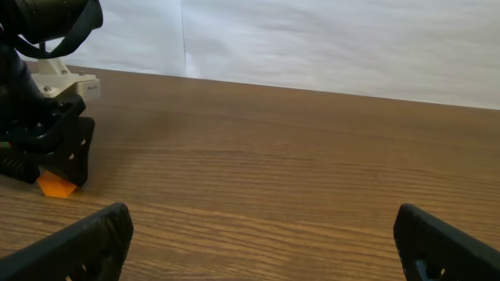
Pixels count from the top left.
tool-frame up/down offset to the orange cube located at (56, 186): down 12.4 centimeters
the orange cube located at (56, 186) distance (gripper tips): 31.6 centimeters
